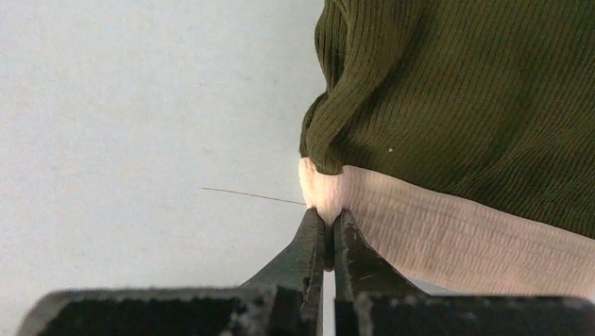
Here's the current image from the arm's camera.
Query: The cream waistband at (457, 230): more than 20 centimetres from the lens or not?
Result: No
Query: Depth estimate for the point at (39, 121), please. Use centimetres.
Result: Approximately 13.9 centimetres
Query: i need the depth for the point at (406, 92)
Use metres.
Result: Approximately 0.125 metres
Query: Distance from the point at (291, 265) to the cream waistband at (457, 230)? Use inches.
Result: Approximately 2.9 inches
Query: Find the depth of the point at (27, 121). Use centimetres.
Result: Approximately 13.9 centimetres
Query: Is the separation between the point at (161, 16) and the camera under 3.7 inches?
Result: No
